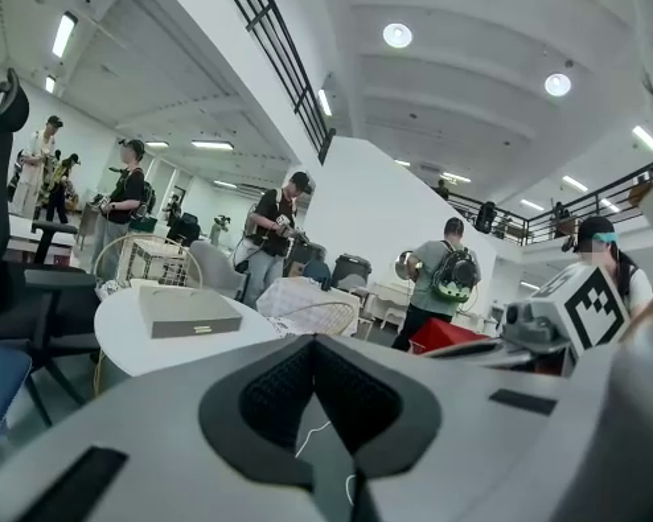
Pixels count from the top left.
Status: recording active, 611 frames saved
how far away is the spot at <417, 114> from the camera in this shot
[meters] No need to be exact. 4.8 m.
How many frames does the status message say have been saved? 611 frames
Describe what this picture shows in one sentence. A wide-angle view past a dark gripper shows several people, some wearing backpacks and caps, standing among tables and chairs in a large white room with an upper railing.
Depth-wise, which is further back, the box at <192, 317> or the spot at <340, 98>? The spot at <340, 98>.
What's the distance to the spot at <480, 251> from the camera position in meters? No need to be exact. 3.5 m.
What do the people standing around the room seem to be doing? Working with handheld devices
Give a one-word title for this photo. Workspace
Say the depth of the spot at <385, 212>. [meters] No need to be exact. 3.8 m.
